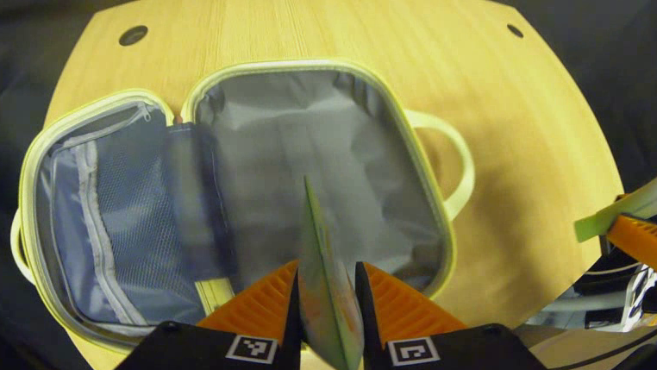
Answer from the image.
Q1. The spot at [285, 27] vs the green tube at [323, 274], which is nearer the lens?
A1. the green tube at [323, 274]

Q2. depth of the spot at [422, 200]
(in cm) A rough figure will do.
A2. Approximately 27 centimeters.

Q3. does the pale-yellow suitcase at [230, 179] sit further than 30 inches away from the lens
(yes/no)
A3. no

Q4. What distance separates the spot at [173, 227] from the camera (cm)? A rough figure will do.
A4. It's 23 centimeters away.

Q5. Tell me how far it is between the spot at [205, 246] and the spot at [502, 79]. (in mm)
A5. That's roughly 570 millimeters.

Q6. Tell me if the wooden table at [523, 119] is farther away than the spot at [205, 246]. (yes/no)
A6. yes

